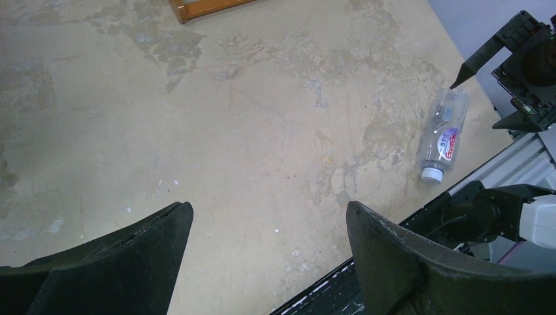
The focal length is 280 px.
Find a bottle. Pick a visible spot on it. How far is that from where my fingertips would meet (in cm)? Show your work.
Where the fingertips would meet: pixel (267, 206), depth ≈ 14.8 cm
Bottle: pixel (444, 127), depth ≈ 49.2 cm
Ahead = object depth - fingertip depth = 49.2 - 14.8 = 34.4 cm
Right of the fingertips ≈ 29.3 cm
Down from the fingertips ≈ -8.1 cm
Distance = sqrt(ahead^2 + right^2 + down^2) = sqrt(34.4^2 + 29.3^2 + (-8.1)^2) = 45.9 cm
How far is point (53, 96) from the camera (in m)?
0.395
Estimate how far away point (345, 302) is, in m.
0.426
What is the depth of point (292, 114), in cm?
47.5
